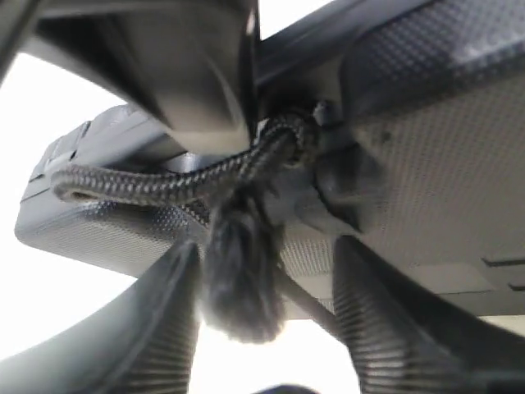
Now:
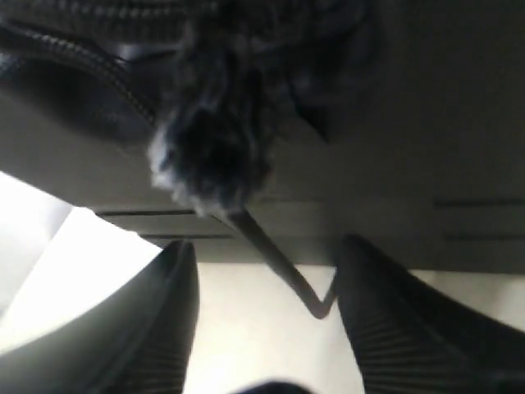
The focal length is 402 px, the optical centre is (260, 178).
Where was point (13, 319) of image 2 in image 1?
hidden
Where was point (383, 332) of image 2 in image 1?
on the gripper
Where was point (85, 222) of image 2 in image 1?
hidden
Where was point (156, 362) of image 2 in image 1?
on the gripper
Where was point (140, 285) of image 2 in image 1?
on the gripper
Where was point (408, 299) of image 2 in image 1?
on the gripper
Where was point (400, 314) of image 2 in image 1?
on the gripper
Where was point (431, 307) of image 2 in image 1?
on the gripper
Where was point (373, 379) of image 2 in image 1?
on the gripper
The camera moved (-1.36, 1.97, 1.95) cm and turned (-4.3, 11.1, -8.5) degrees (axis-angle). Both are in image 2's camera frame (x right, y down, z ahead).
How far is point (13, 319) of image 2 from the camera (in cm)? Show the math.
In image 1: hidden, so can't triangulate
Depth ≈ 38.3 cm
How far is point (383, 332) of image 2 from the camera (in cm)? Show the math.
In image 1: it moves with the camera, so can't triangulate
Depth ≈ 8.4 cm
